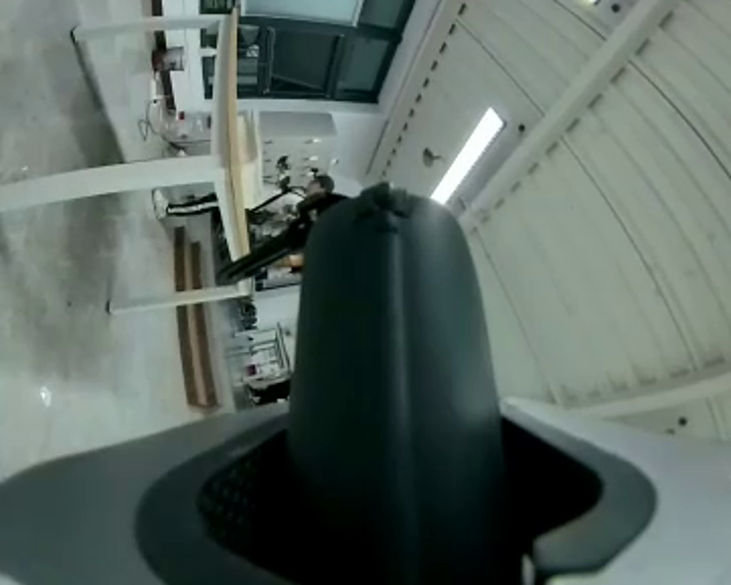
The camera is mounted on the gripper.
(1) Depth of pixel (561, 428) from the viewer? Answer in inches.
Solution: 2.9 inches
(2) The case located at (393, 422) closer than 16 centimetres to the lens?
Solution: Yes
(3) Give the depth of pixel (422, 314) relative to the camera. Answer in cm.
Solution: 8.2 centimetres
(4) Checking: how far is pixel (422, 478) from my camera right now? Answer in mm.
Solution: 68 millimetres
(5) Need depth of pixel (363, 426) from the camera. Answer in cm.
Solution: 7.3 centimetres
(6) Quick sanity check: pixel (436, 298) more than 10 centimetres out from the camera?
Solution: No
